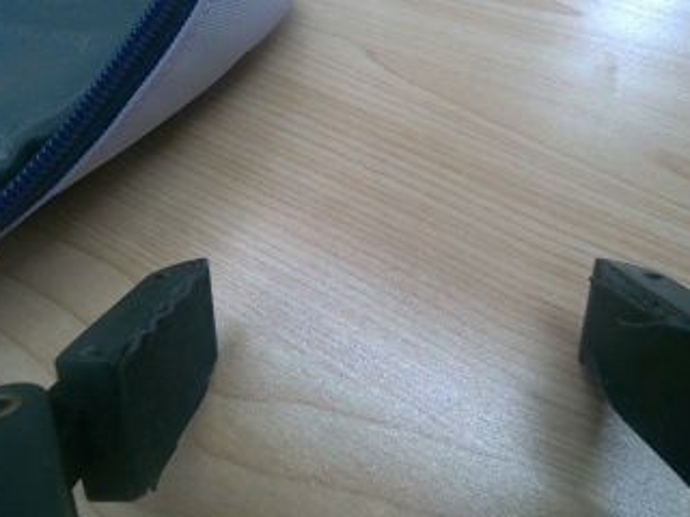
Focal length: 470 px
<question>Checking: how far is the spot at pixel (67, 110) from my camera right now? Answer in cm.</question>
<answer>12.1</answer>
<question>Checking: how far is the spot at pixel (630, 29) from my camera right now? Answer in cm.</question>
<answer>15.1</answer>
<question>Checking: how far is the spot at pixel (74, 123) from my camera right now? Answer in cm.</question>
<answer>9.2</answer>
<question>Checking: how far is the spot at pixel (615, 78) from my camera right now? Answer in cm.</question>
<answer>14.0</answer>
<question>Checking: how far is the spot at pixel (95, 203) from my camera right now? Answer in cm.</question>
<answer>12.4</answer>
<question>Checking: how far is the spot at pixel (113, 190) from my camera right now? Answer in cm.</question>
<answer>12.6</answer>
